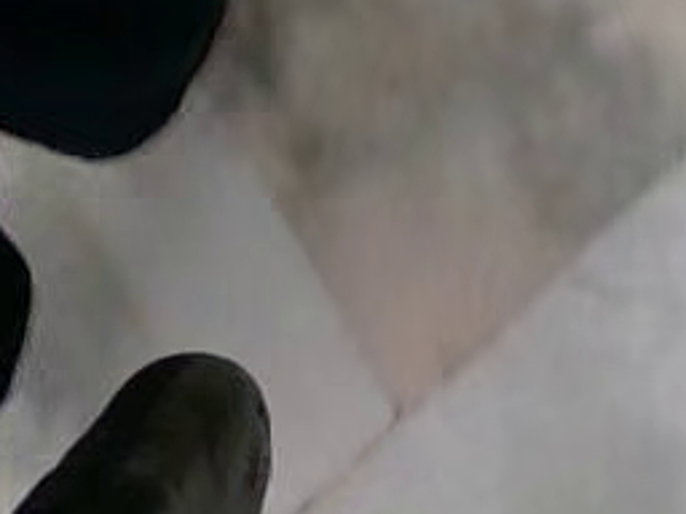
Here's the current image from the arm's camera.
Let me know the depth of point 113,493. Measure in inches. 2.9 inches
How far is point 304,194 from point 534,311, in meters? 0.162 meters
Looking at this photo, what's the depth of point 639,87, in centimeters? 62.6 centimeters
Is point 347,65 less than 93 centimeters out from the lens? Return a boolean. true
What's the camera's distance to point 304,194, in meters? 0.679 meters
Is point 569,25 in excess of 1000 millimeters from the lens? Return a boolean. false
